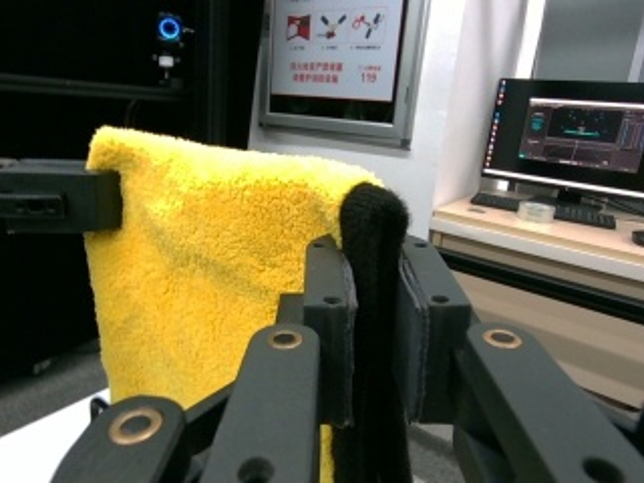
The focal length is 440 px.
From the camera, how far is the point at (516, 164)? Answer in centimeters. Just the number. 158
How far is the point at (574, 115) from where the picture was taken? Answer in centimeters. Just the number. 143
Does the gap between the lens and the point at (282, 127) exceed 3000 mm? nope
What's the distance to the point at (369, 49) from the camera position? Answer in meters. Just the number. 1.36
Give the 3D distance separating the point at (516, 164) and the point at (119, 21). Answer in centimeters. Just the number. 138
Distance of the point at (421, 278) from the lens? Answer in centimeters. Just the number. 8
